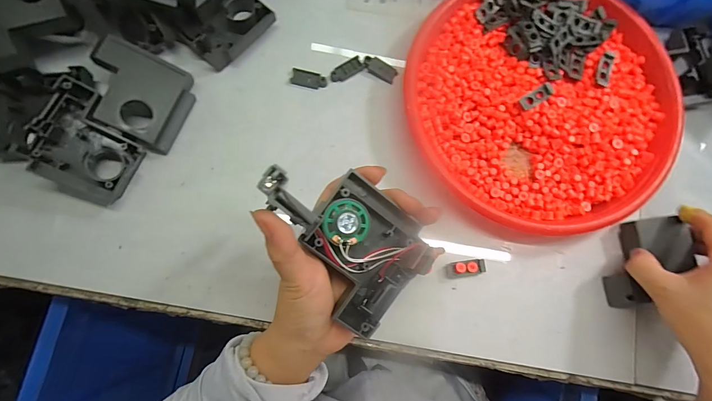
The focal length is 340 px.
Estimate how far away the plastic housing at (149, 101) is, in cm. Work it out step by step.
Edges: (90, 54), (192, 108)
Real span ~ 10.1 cm
Apparent span = sqrt((192 - 90)**2 + (108 - 54)**2) = 115 px
Distance from the camera = focal length * real span / apparent span = 340 * 10.1 / 115 = 29.9 cm
